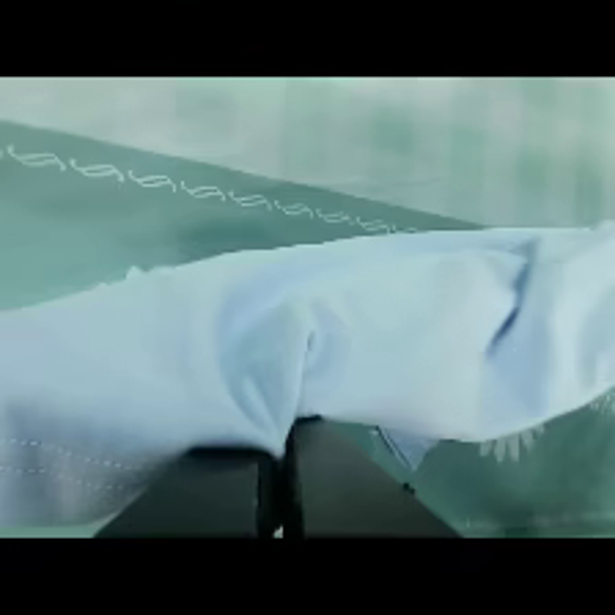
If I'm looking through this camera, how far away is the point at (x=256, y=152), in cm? 44.6 cm from the camera.
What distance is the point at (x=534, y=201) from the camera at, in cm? About 57.8 cm.
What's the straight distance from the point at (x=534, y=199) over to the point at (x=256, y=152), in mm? Looks like 272 mm.
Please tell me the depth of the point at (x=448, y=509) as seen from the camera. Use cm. The depth is 52.1 cm.
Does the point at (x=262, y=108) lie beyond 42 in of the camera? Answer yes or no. No.
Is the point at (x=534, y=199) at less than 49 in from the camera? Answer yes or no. Yes.
